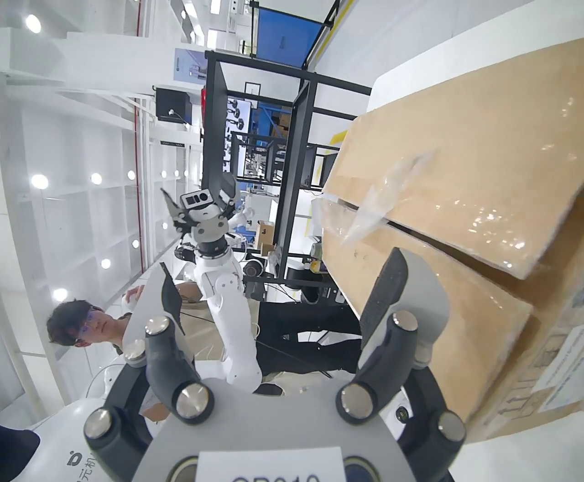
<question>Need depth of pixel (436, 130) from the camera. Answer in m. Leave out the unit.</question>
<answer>0.165</answer>
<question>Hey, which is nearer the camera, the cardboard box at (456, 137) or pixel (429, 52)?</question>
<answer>cardboard box at (456, 137)</answer>
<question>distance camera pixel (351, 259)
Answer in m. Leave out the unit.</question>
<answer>0.285</answer>
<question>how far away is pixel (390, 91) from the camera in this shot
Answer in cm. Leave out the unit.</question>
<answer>51.3</answer>
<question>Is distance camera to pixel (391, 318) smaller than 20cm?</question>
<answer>Yes.</answer>
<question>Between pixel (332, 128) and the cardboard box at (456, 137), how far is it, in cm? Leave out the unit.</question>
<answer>251.2</answer>
